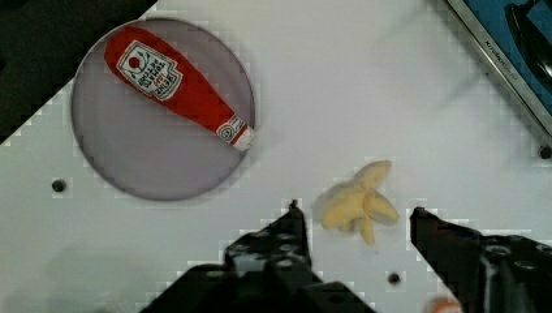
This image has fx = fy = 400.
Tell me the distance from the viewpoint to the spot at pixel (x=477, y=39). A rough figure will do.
559 mm
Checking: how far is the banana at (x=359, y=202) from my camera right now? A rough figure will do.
573 mm
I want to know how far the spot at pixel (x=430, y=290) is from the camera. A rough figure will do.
582 mm
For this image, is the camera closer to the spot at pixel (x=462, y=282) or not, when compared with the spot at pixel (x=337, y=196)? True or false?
True
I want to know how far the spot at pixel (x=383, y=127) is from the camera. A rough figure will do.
571 mm
